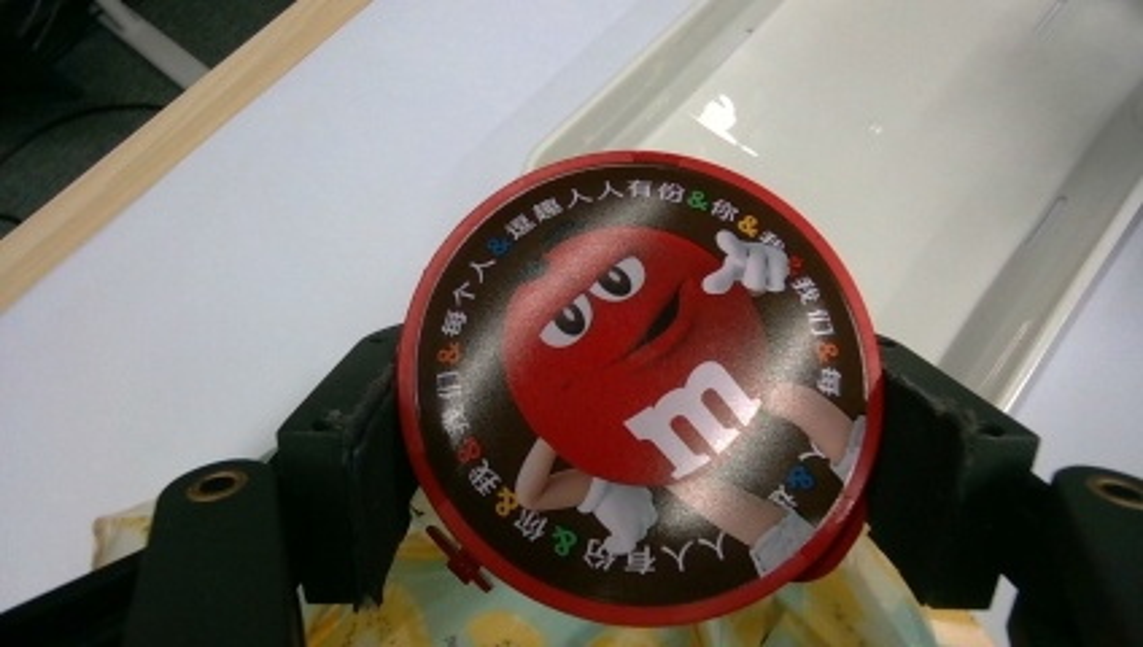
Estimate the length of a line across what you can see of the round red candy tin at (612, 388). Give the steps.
Actual span ≈ 6.4 cm
Opposite edges: (400, 388), (877, 388)
Span in pixels = 877 − 400 = 477 px
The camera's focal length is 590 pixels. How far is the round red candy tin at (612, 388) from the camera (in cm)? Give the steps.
Depth = focal length × actual span / span in pixels = 590 × 6.4 / 477 = 7.9 cm
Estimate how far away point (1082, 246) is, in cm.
24.0
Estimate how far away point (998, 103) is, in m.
0.296
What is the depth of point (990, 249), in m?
0.269
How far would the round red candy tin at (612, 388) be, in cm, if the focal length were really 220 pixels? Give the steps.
Depth = focal length × actual span / span in pixels = 220 × 6.4 / 477 = 3.0 cm
